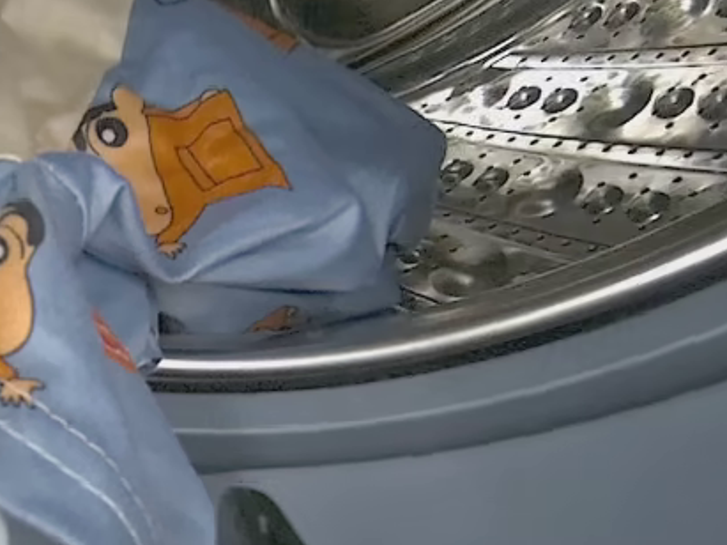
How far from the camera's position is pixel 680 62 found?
38.9 cm

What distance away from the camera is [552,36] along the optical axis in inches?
17.27

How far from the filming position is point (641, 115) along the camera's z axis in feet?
1.269

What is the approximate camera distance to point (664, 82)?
389 mm

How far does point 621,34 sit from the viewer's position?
41.5 centimetres

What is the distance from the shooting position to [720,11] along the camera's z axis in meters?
0.389

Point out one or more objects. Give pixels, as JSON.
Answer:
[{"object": "grey-blue rubber ring", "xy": [711, 455]}, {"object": "clothes", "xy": [0, 331]}]

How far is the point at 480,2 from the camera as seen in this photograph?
0.461m

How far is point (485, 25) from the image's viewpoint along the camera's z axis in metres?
0.460

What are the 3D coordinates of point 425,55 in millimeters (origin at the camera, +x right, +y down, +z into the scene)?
(26, -104, 466)
